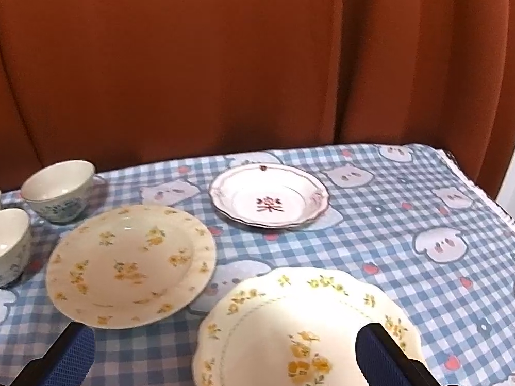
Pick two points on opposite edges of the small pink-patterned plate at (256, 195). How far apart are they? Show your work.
True size ≈ 17.3 cm
Edges: (209, 194), (328, 197)
Apparent size = sqrt((328 - 209)^2 + (197 - 194)^2) = 119 px
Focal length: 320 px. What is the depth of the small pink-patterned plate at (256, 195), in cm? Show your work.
Distance from the camera = focal length * true size / apparent size = 320 * 17.3 / 119 = 46.5 cm
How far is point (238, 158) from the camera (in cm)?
60.1
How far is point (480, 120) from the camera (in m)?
0.513
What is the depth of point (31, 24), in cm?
35.8
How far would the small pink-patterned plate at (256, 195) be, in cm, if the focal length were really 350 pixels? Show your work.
Distance from the camera = focal length * true size / apparent size = 350 * 17.3 / 119 = 50.9 cm
